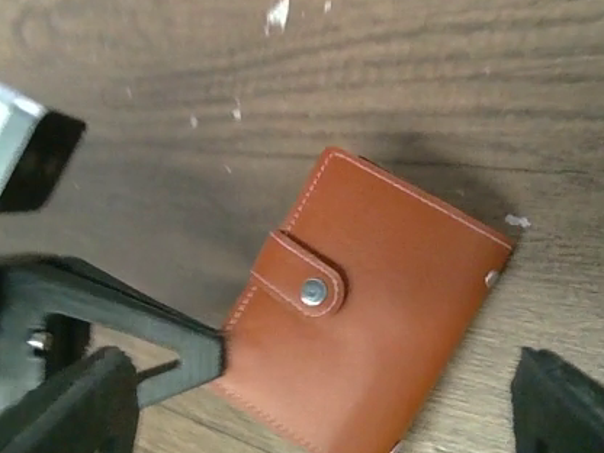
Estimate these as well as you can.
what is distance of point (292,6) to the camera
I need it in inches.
About 11.5 inches.
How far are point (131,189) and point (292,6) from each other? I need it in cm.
About 14.7 centimeters.
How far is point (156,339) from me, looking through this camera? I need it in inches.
About 8.2 inches.
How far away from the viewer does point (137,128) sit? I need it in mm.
About 352 millimeters.
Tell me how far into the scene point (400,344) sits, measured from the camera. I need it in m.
About 0.199 meters.
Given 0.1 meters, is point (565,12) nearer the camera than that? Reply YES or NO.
NO.
